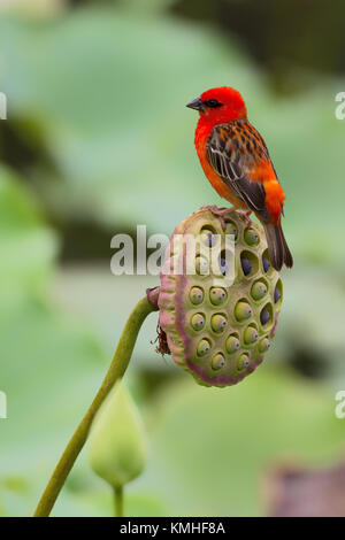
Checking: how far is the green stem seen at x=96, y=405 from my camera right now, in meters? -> 0.749 meters.
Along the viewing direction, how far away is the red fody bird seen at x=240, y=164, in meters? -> 0.871 meters.
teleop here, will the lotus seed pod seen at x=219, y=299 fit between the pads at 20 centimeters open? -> Yep.
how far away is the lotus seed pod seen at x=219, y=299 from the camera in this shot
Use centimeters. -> 75.6 centimeters.
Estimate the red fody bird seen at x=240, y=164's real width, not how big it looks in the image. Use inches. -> 1.7 inches.
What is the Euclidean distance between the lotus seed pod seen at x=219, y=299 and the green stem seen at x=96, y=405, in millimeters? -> 91 millimeters.
